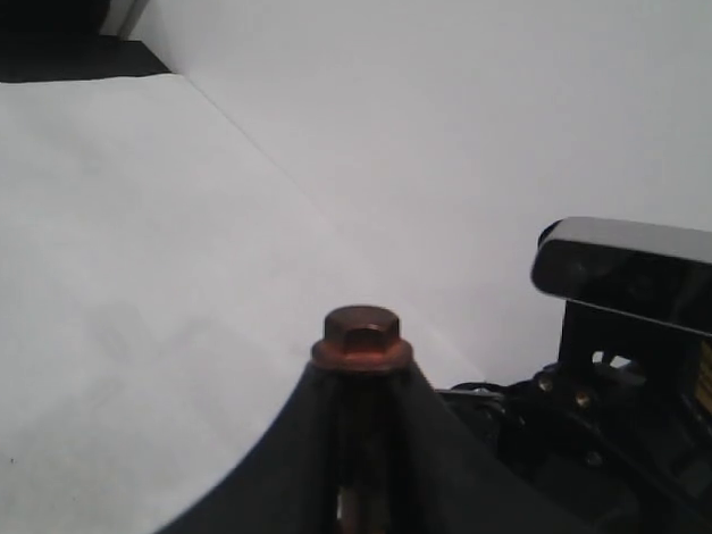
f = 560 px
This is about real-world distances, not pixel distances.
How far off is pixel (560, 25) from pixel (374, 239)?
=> 12.1 inches
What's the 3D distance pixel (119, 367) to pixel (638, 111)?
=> 19.9 inches
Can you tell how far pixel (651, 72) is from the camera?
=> 20.2 inches
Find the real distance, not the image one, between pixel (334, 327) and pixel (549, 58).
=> 20.5 inches
